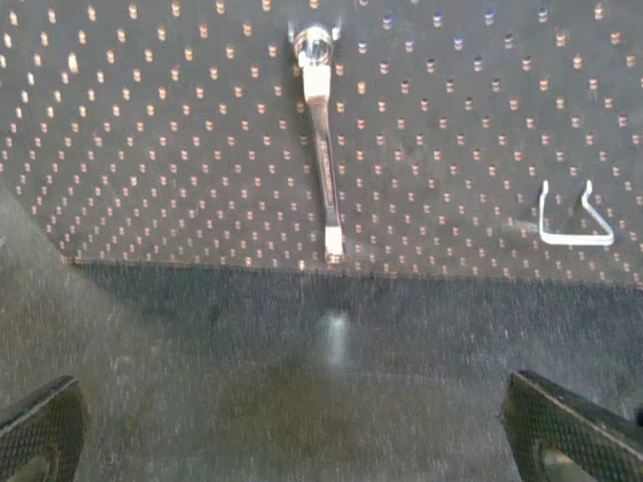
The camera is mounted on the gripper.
What's the depth of the spot at (528, 275) in this frame?
Answer:
It's 0.395 metres away.
Camera distance of the spot at (125, 81)?
Answer:
It's about 0.271 metres away.
From the camera, how far is the spot at (634, 375)?
Answer:
About 0.352 metres from the camera.
Compute the depth difference, the spot at (186, 339) minus the spot at (464, 78).
Answer:
The spot at (186, 339) is 0.126 metres farther back.
How far does the spot at (555, 257) lie from the point of view of this shot?
Answer:
Estimated at 0.374 metres.
Along the viewing direction, how far away is the spot at (291, 356)?
Answer:
Somewhere near 0.372 metres.
